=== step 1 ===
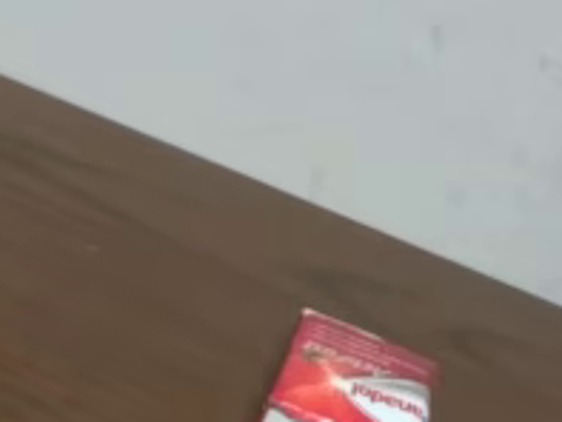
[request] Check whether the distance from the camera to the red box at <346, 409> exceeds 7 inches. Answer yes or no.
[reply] Yes.
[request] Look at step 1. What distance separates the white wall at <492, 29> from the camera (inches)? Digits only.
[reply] 21.7
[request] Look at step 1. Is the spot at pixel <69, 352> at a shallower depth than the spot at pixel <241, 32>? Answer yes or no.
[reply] Yes.
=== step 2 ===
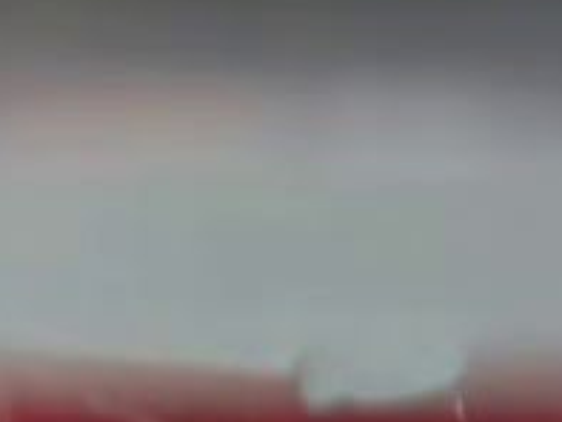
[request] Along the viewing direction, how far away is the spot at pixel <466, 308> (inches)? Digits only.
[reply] 4.4
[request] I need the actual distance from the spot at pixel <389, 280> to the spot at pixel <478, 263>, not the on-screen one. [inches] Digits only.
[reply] 0.4
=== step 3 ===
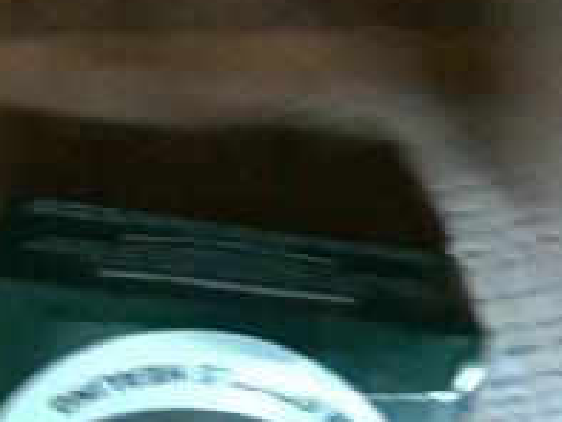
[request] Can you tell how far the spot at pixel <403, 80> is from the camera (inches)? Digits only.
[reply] 4.8
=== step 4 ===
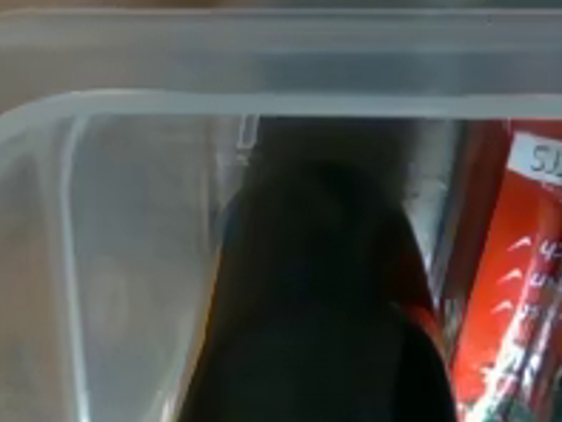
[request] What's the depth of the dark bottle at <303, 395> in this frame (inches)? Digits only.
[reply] 3.8
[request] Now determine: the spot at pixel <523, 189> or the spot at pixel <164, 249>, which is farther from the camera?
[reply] spot at pixel <164, 249>
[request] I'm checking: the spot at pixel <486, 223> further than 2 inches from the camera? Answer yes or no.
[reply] Yes.
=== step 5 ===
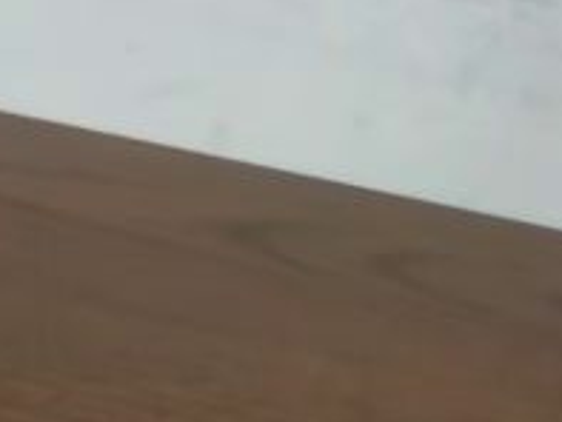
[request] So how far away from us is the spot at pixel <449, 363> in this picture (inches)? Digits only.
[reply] 18.0
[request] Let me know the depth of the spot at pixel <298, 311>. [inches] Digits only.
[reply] 18.6
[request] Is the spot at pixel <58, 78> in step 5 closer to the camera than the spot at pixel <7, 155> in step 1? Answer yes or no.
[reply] No.
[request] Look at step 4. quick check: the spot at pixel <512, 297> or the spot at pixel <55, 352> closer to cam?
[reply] spot at pixel <512, 297>
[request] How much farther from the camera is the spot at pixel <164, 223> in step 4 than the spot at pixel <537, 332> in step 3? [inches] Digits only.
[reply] 1.6
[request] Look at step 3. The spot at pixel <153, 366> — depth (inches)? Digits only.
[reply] 4.1
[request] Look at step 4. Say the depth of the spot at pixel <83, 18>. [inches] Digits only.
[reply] 6.4
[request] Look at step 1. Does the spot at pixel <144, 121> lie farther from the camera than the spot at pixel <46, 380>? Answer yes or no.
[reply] Yes.
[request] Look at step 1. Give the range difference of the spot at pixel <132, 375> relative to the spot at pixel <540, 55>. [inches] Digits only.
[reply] -5.9
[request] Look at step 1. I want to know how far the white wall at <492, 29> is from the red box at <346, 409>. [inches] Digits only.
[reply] 10.9
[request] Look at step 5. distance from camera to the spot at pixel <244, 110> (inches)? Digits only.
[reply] 24.3
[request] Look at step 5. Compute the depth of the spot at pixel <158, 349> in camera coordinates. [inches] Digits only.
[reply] 16.6
